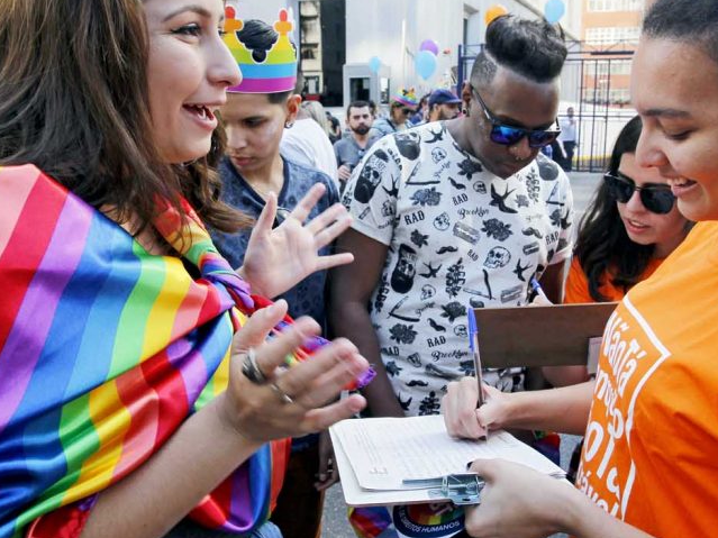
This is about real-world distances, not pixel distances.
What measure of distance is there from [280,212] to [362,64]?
16054 millimetres

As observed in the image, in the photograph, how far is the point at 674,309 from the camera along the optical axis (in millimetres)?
1094

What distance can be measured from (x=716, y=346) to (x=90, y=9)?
1.03m

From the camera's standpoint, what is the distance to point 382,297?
6.59ft

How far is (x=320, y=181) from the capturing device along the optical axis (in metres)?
2.36

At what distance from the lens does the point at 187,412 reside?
3.11ft

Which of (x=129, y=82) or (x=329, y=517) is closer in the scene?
(x=129, y=82)

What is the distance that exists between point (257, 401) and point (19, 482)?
0.97ft

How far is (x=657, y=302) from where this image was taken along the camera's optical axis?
115 cm

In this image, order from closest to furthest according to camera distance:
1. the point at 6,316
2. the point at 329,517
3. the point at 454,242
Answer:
the point at 6,316, the point at 454,242, the point at 329,517

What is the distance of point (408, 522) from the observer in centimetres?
141

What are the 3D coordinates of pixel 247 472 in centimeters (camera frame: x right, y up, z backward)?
(-17, -32, -108)

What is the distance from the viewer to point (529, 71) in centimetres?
190

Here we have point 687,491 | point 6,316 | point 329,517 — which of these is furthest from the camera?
point 329,517

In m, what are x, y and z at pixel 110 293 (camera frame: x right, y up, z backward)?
(-0.32, -0.03, -0.90)

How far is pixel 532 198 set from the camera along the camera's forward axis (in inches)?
80.6

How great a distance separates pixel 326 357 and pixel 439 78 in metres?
18.2

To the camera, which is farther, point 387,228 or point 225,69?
point 387,228

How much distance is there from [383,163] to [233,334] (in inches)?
40.1

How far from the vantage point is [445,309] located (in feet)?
6.34

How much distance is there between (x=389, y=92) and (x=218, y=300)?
16.9 m

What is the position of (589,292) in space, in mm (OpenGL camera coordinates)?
(834, -84, -2375)
